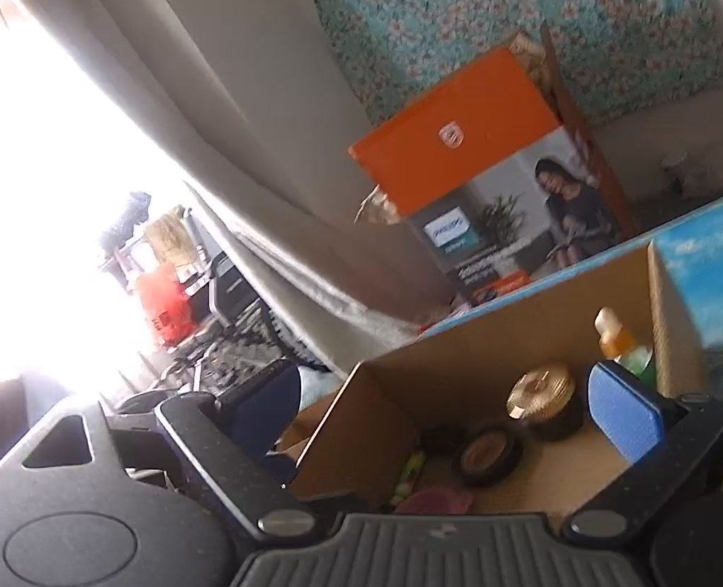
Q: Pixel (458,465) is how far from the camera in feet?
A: 1.5
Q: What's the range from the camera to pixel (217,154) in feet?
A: 5.0
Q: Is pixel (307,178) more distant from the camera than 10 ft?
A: no
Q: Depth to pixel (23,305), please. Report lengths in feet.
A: 6.9
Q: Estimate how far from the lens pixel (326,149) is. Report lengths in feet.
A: 5.6
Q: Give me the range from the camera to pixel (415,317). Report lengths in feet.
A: 5.4
